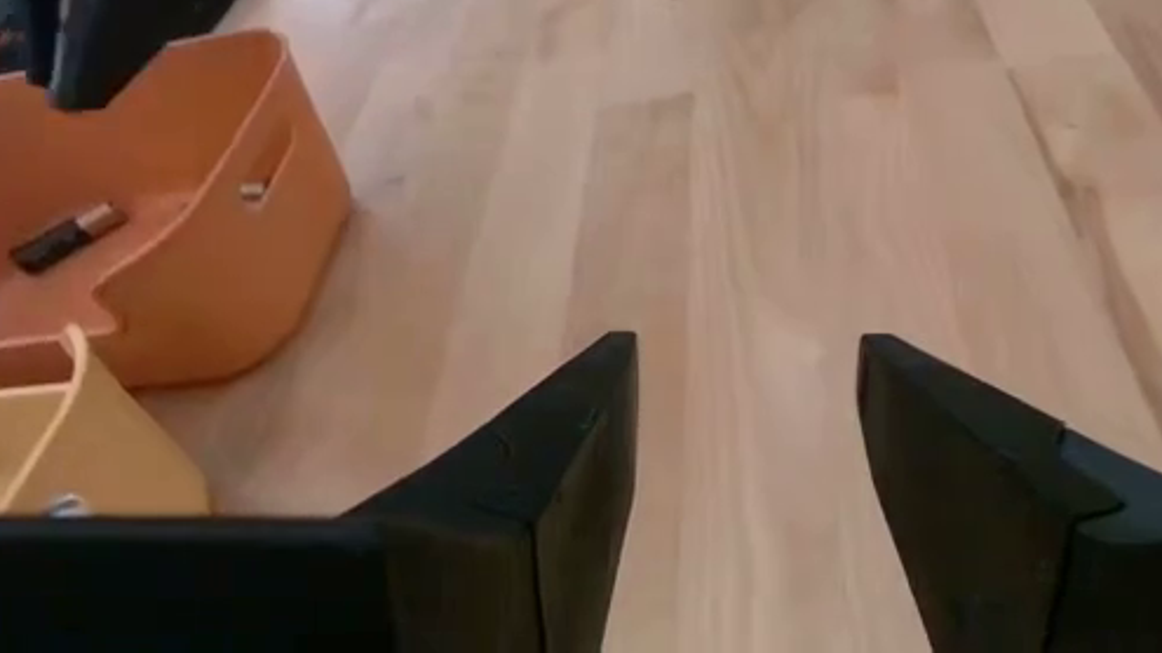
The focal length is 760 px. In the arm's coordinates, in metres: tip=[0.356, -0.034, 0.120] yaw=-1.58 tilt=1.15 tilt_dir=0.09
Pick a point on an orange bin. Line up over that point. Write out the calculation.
Orange bin: pixel (163, 327)
Spot straight below the gripper: (829, 649)
Error right in the picture ~ -0.216 m
Error up in the picture ~ 0.101 m
Picture right, in the arm's axes = (cos(yaw), sin(yaw)) = (cos(-1.58), sin(-1.58)) = (-0.009, -1.000)
Picture up, in the arm's axes = (-sin(yaw), cos(yaw)) = (1.000, -0.009)
Move = error right * picture right + error up * picture up = -0.216 * (-0.009, -1.000) + 0.101 * (1.000, -0.009) = (0.103, 0.215) m
Goal = tip + move = (0.356, -0.034) + (0.103, 0.215) = (0.459, 0.181) m
Distance to move = sqrt(0.103**2 + 0.215**2) = 0.238 m
Lined up before the move (within 0.02 m)? 0.238 >= 0.02, so no
